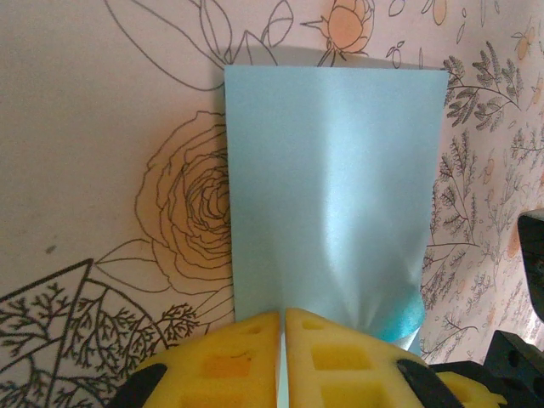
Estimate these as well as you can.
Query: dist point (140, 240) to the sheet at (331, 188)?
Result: 5.2 cm
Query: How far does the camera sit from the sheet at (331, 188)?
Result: 9.2 cm
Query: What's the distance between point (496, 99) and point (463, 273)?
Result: 9.4 cm
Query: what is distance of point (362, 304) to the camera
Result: 11.8 cm
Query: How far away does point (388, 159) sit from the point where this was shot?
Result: 10.7 cm
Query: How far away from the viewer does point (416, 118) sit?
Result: 11.2 cm
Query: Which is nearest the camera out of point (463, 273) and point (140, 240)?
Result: point (140, 240)
